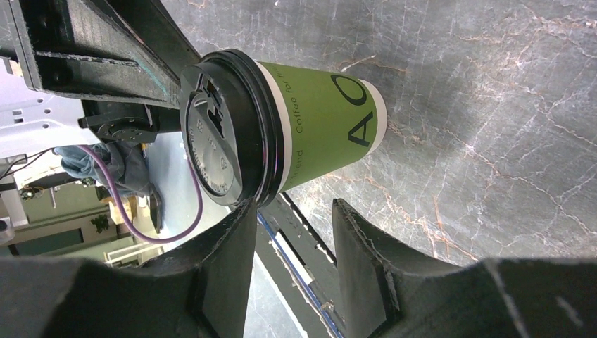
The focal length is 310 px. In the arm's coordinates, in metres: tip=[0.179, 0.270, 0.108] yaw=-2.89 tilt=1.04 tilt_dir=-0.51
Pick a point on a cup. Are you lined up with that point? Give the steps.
Cup: pixel (282, 122)
Going straight down, the gripper lands at: (408, 171)
Error right in the image ≈ -0.008 m
Error up in the image ≈ 0.039 m
Image right, in the arm's axes = (cos(yaw), sin(yaw)) = (cos(-2.89), sin(-2.89)) = (-0.969, -0.249)
Image up, in the arm's axes = (-sin(yaw), cos(yaw)) = (0.249, -0.969)
Move = error right × image right + error up × image up = -0.008 × (-0.969, -0.249) + 0.039 × (0.249, -0.969) = (0.017, -0.036) m
Goal = tip + move = (0.179, 0.270) + (0.017, -0.036) = (0.196, 0.234) m
Length of the move = √(0.017² + (-0.036)²) = 0.040 m
Lined up (within 0.02 m)? 0.040 ≥ 0.02, so no
